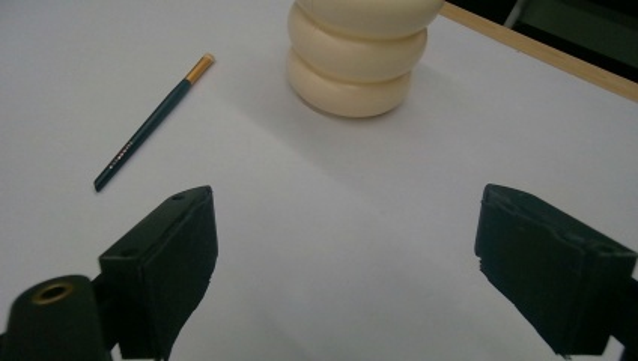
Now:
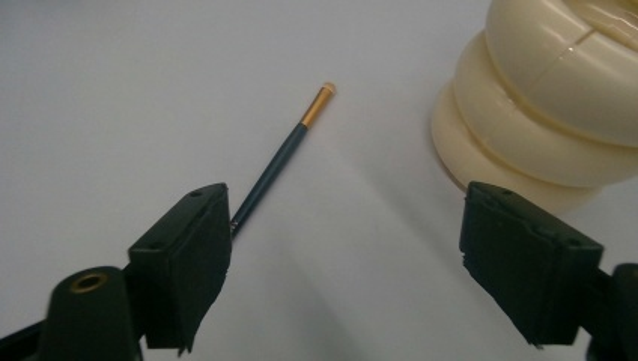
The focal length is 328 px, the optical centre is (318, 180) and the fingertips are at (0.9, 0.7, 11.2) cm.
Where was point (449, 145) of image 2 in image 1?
[296, 76]
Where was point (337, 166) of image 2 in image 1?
[217, 106]
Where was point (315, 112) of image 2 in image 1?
[197, 72]
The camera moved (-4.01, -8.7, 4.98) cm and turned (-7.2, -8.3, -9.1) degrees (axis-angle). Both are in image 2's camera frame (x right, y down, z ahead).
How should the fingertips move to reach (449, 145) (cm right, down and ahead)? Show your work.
Same point in image 1: (296, 76)
Lens distortion: small
Without the rotation = (296, 76) rotated by (7.2, 8.3, 9.1) degrees = (365, 30)
Disparity in y = 30 − 145 = -115 px
Pixels from centre = 30 − 180 = -150 px
Depth = (focal length × move down − pixels from centre × move ahead) / disparity = (328 × (-8.7) − (-150) × 4.98) / (-115) = (-2853.6 − (-747)) / (-115) = -2106.6 / (-115) = 18.3 cm
Right of the camera = (x − centre x) × depth / focal length = (449 − 318) × 18.3 / 328 = 7.3 cm
Down from the camera = (y − centre y) × depth / focal length = (145 − 180) × 18.3 / 328 = -2.0 cm
From the fingertips = (right, down, depth) − fingertips = (7.3, -2.0, 18.3) − (0.9, 0.7, 11.2) = (6.4, -2.7, 7.1) cm
Between the fingers? no
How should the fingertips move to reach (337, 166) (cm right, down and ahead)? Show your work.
Same point in image 1: (217, 106)
Lens distortion: small
Without the rotation = (217, 106) rotated by (7.2, 8.3, 9.1) degrees = (280, 53)
Disparity in y = 53 − 166 = -113 px
Pixels from centre = 53 − 180 = -127 px
Depth = (focal length × move down − pixels from centre × move ahead) / disparity = (328 × (-8.7) − (-127) × 4.98) / (-113) = (-2853.6 − (-632.46)) / (-113) = -2221.14 / (-113) = 19.7 cm
Right of the camera = (x − centre x) × depth / focal length = (337 − 318) × 19.7 / 328 = 1.1 cm
Down from the camera = (y − centre y) × depth / focal length = (166 − 180) × 19.7 / 328 = -0.8 cm
From the fingertips = (right, down, depth) − fingertips = (1.1, -0.8, 19.7) − (0.9, 0.7, 11.2) = (0.2, -1.5, 8.5) cm
Between the fingers? no
